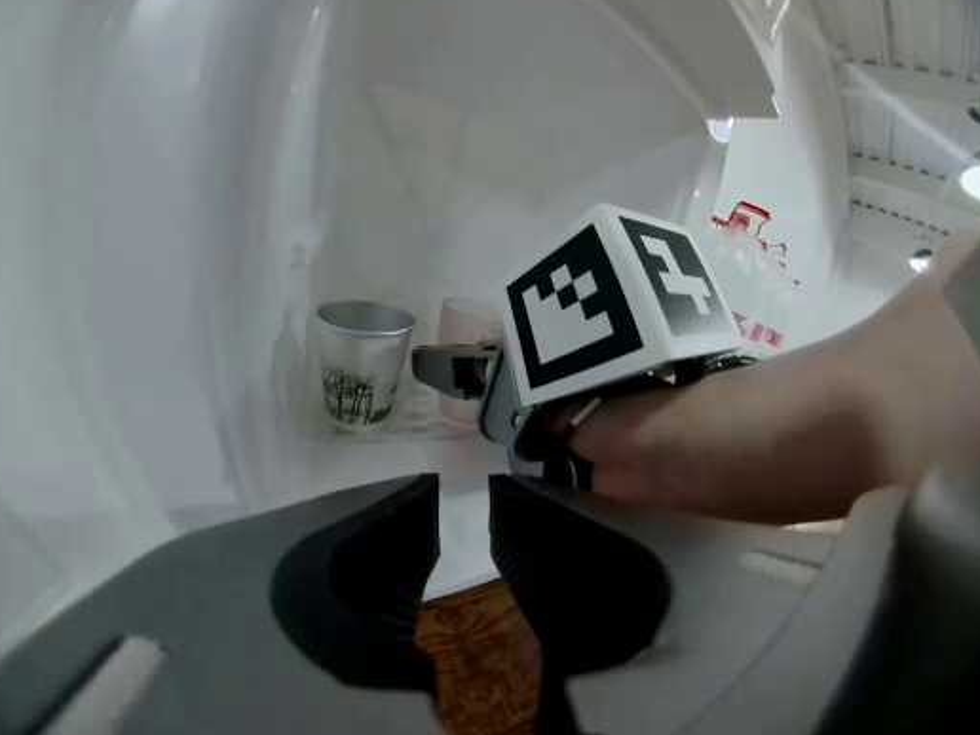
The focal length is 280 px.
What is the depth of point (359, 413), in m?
0.204
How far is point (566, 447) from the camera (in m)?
0.130
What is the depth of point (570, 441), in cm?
12.8
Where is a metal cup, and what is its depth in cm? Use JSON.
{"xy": [363, 339], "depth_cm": 17.6}
